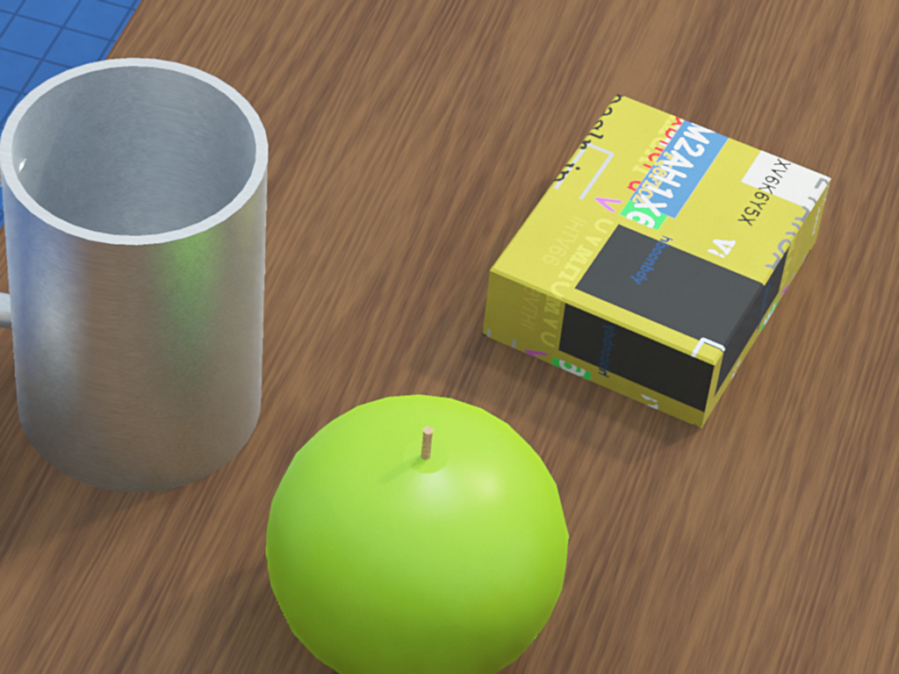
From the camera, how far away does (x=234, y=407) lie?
2.543ft

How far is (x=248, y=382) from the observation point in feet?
2.546

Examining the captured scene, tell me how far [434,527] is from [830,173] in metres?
0.251

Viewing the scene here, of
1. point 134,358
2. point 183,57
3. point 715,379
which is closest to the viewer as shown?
point 134,358

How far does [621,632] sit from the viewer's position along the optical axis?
29.89 inches

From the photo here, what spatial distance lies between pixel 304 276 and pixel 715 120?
5.93 inches

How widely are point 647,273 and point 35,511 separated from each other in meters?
0.188

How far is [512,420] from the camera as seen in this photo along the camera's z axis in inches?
31.78

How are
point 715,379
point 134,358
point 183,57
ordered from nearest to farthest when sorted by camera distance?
point 134,358, point 715,379, point 183,57

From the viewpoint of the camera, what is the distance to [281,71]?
35.43 inches

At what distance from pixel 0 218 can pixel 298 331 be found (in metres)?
1.117

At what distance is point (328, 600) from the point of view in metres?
0.698

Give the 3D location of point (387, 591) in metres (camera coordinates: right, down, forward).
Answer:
(-0.015, 0.063, 0.691)

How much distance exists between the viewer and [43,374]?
0.757 m

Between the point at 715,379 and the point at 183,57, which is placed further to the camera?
the point at 183,57

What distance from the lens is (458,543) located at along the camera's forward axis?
0.692 meters

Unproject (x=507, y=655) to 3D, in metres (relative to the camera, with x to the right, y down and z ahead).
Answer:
(0.015, 0.081, 0.712)

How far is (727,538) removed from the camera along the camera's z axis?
784mm

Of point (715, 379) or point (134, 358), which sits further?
point (715, 379)

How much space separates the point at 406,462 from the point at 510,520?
3.0cm

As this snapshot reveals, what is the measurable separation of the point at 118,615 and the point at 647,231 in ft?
0.638

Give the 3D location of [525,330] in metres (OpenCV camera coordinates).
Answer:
(0.022, -0.002, 0.817)
